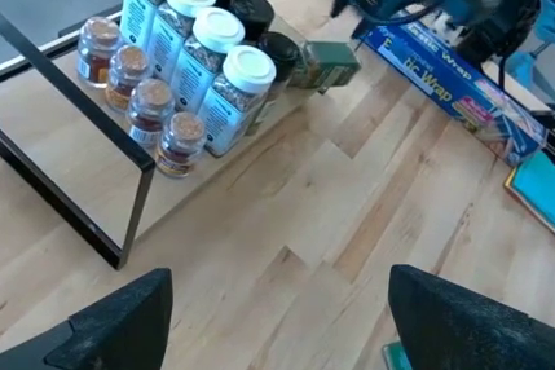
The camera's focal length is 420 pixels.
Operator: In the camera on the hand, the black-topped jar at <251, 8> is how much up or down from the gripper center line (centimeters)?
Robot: Up by 10.0 cm
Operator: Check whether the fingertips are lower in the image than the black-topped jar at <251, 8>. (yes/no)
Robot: Yes
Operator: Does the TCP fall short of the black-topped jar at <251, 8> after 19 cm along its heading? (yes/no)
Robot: Yes
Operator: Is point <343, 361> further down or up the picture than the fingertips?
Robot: Down
